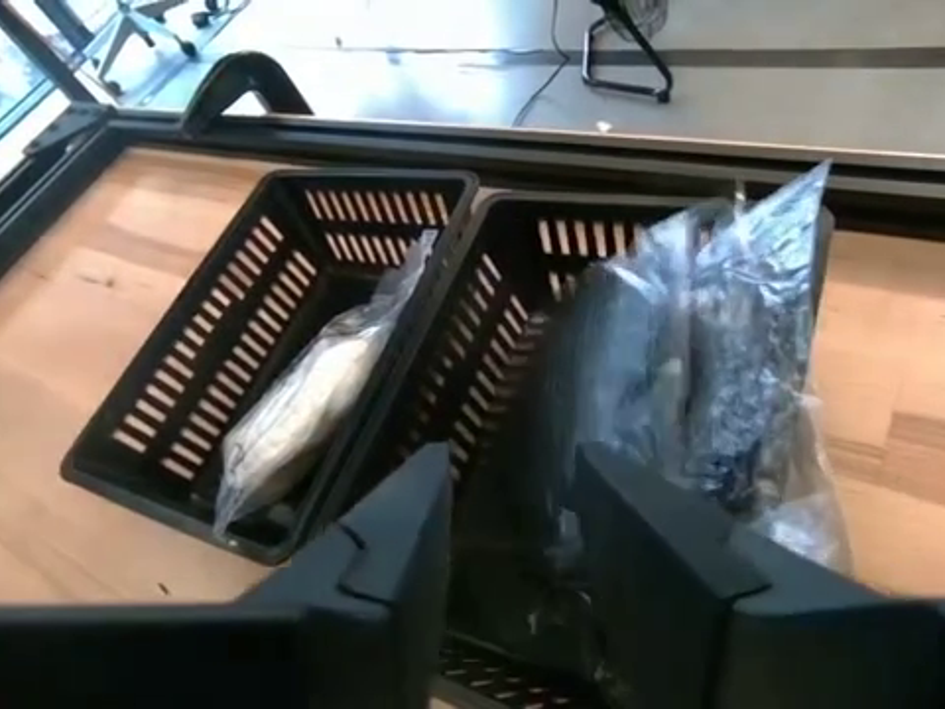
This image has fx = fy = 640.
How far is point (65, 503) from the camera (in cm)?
29.3
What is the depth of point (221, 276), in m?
0.272
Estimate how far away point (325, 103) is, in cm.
218.1
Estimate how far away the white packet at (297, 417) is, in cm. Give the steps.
Actual size ~ 9.5 cm
Edge pixels: (215, 510), (416, 286)
Size in the image = sqrt((416 - 215)**2 + (510 - 286)**2) = 301 px
Distance from the camera = focal length * actual size / size in the image = 640 * 9.5 / 301 = 20.2 cm
